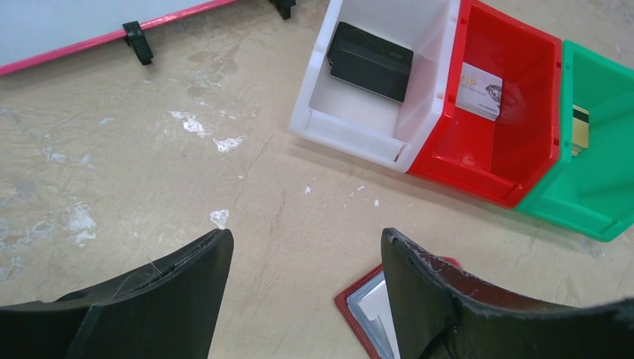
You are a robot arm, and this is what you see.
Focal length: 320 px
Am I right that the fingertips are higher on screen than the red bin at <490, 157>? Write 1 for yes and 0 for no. 0
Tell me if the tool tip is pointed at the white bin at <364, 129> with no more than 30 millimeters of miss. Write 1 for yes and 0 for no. 0
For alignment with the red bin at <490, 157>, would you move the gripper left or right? right
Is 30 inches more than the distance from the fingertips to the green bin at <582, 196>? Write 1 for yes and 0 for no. 1
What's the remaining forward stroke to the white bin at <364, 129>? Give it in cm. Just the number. 15.1
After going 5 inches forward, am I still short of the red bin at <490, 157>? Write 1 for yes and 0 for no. 1
